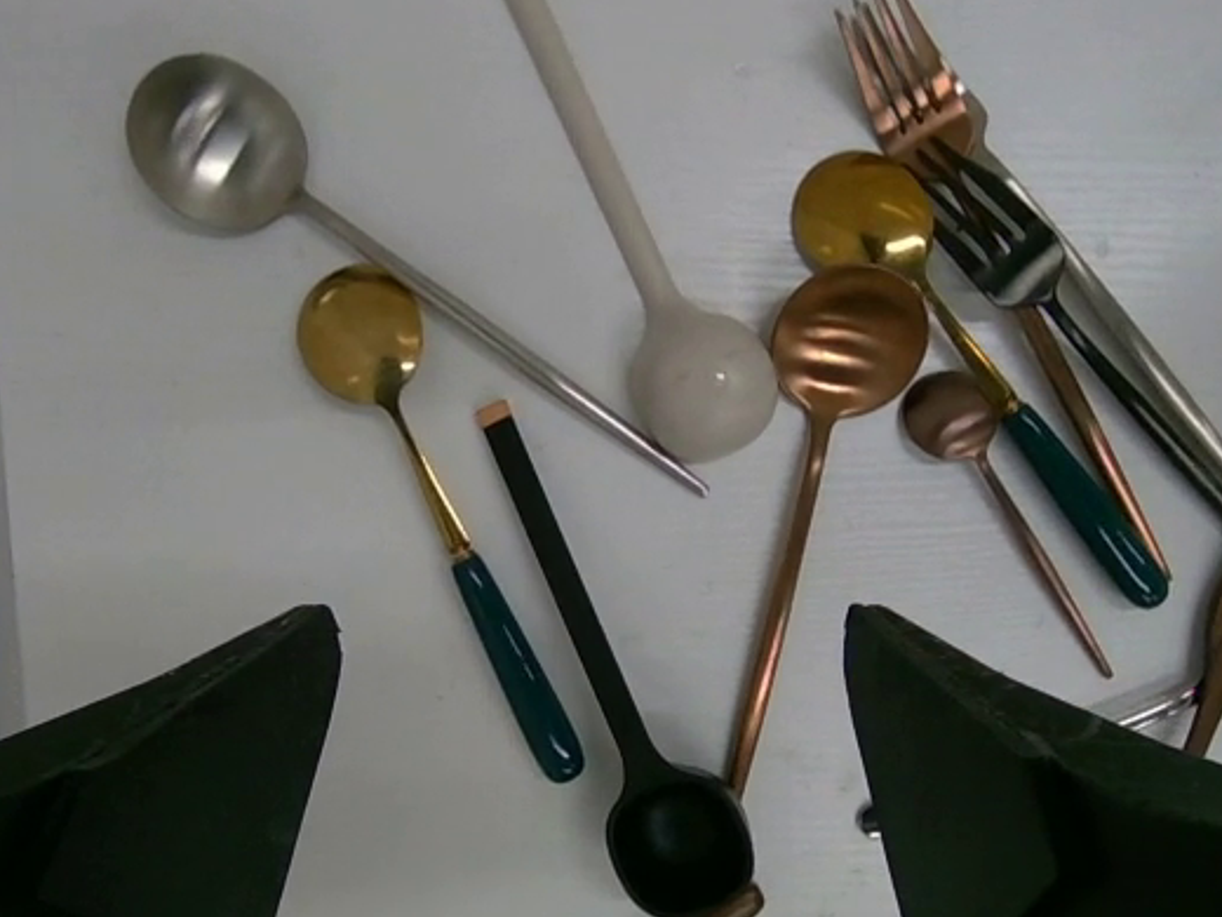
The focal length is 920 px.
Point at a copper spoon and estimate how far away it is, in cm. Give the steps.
Location: (950, 419)
Edge pixels: (923, 380), (1099, 644)
Span in the image = sqrt((1099 - 923)^2 + (644 - 380)^2) = 317 px
True span ≈ 11.1 cm
Distance from the camera = focal length * true span / span in the image = 920 * 11.1 / 317 = 32.2 cm
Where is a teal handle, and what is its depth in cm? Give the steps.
Location: (548, 730)
Edge pixels: (461, 557), (570, 776)
Span in the image = sqrt((570 - 461)^2 + (776 - 557)^2) = 245 px
True span ≈ 8.1 cm
Distance from the camera = focal length * true span / span in the image = 920 * 8.1 / 245 = 30.4 cm
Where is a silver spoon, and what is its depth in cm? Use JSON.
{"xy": [219, 149], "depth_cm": 27.3}
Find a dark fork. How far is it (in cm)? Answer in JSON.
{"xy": [1002, 243], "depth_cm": 28.5}
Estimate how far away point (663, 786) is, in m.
0.295
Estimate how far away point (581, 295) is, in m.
0.300
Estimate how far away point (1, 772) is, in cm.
8.2
